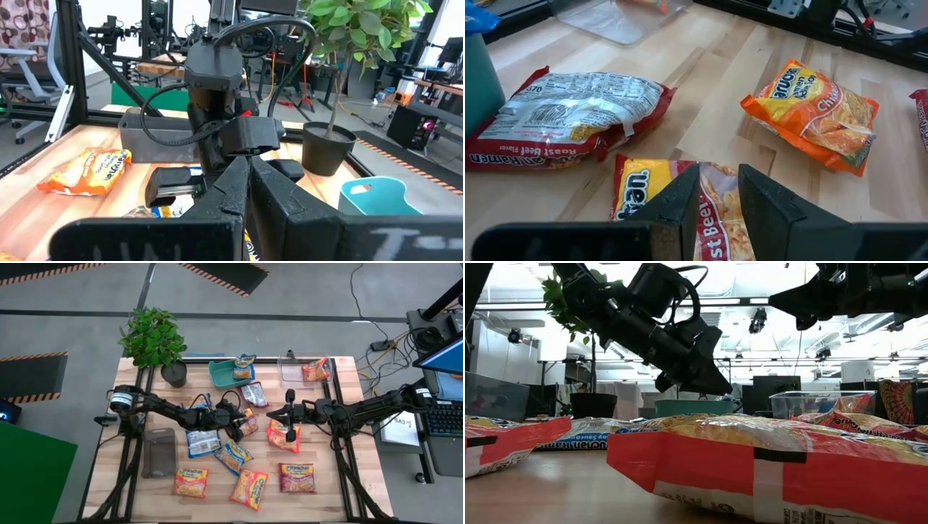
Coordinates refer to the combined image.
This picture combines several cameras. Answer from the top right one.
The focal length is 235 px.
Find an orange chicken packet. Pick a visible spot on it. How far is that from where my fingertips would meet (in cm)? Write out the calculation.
Where the fingertips would meet: pixel (720, 173), depth ~ 11.0 cm
Orange chicken packet: pixel (812, 108), depth ~ 21.8 cm
Ahead = object depth - fingertip depth = 21.8 - 11.0 = 10.8 cm
Right of the fingertips ~ 9.6 cm
Down from the fingertips ~ -4.1 cm
Straight-line distance = sqrt(ahead**2 + right**2 + down**2) = sqrt(10.8**2 + 9.6**2 + (-4.1)**2) = 15.0 cm
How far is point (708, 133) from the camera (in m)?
0.233
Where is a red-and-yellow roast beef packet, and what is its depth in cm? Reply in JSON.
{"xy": [639, 192], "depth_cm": 15.0}
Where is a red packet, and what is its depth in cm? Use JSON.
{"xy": [566, 115], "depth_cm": 17.0}
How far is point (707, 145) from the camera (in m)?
0.222
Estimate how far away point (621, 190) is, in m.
0.153
